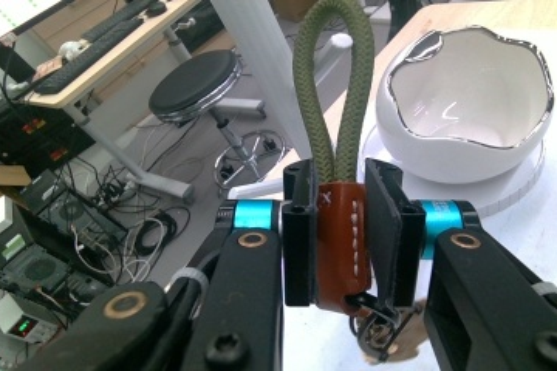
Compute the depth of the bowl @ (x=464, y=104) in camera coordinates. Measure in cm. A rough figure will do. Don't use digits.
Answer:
Thirty-one centimetres.
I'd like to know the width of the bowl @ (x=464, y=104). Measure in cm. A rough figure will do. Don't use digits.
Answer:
Thirteen centimetres.
